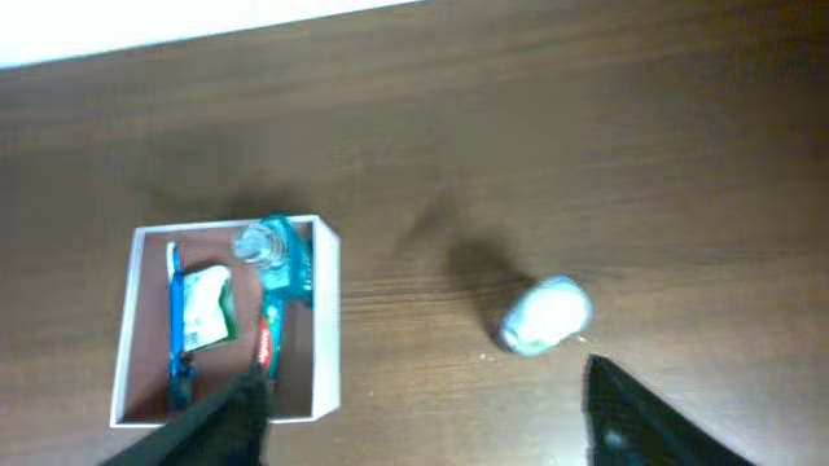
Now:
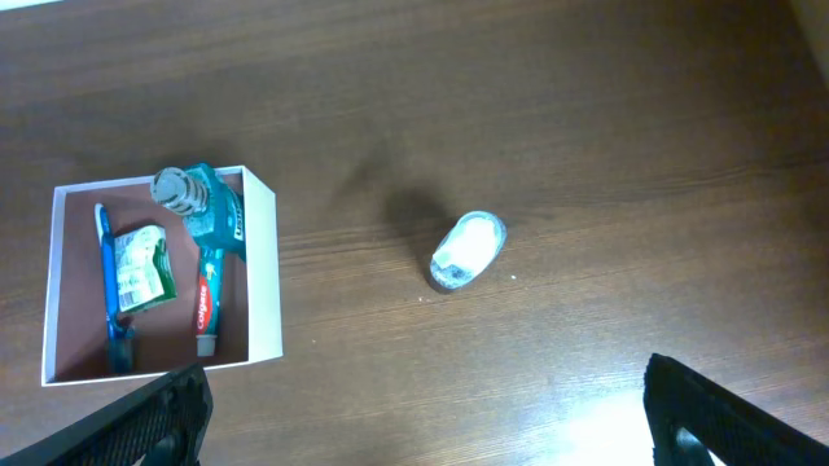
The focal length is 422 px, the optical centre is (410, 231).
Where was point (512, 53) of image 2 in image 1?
[582, 106]
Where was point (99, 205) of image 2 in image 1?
[171, 243]
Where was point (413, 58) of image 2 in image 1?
[481, 108]
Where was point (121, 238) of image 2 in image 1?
[189, 277]
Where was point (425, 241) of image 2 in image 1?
[489, 295]
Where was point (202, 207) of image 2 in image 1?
[280, 261]
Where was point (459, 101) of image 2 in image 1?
[527, 153]
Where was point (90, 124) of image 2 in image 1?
[166, 162]
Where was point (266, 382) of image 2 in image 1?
[321, 433]
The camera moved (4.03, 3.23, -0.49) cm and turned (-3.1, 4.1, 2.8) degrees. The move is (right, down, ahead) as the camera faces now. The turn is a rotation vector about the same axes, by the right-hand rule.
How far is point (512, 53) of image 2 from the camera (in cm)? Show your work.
In image 1: (582, 106)
Lens distortion: small
Corrected for the turn = (582, 106) rotated by (3.1, -4.1, -2.8) degrees = (544, 77)
Shift in x = 544 − 512 = 32 px
Pixels from centre = 544 − 410 = 134 px
Depth = (focal length × move right − pixels from centre × move ahead) / shift = (422 × 4.03 − 134 × (-0.49)) / 32 = (1700.66 − (-65.66)) / 32 = 1766.32 / 32 = 55.2 cm
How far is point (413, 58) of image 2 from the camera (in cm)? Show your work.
In image 1: (481, 108)
Lens distortion: small
Corrected for the turn = (481, 108) rotated by (3.1, -4.1, -2.8) degrees = (445, 81)
Shift in x = 445 − 413 = 32 px
Pixels from centre = 445 − 410 = 35 px
Depth = (focal length × move right − pixels from centre × move ahead) / shift = (422 × 4.03 − 35 × (-0.49)) / 32 = (1700.66 − (-17.15)) / 32 = 1717.81 / 32 = 53.7 cm
